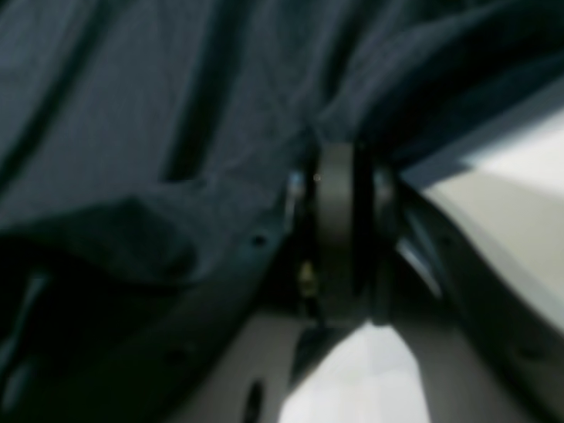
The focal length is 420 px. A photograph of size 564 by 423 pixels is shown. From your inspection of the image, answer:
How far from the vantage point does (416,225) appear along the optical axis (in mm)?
85

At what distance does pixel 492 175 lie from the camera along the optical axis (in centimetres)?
10.2

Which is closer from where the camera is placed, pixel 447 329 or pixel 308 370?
pixel 447 329

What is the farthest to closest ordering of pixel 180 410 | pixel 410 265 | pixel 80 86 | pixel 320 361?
1. pixel 80 86
2. pixel 320 361
3. pixel 410 265
4. pixel 180 410

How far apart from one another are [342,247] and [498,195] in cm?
4.3

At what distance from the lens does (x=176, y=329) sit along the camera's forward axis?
2.62 inches

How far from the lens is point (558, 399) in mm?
45

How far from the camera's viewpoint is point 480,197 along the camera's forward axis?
0.336 feet

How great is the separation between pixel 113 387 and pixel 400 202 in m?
0.07

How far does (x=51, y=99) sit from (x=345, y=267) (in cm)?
19.8

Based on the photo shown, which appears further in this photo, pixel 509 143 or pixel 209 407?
pixel 509 143

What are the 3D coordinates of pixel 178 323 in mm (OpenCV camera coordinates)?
(-15, 17, 68)

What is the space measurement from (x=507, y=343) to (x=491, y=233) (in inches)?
1.99

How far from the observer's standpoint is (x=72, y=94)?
0.743 feet

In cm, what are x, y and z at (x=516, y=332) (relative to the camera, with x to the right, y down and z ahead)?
(3.4, 1.8, 5.7)

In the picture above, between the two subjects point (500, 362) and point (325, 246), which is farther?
point (325, 246)

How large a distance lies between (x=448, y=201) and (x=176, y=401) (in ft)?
0.27

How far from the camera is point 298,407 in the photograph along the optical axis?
4.80 inches

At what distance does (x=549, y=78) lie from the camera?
0.10m

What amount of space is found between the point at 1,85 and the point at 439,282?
0.28 meters

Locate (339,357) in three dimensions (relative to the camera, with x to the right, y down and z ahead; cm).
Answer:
(1.6, 4.1, 11.7)

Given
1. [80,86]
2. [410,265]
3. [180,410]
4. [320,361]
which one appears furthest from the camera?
[80,86]

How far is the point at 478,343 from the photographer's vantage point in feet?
0.19
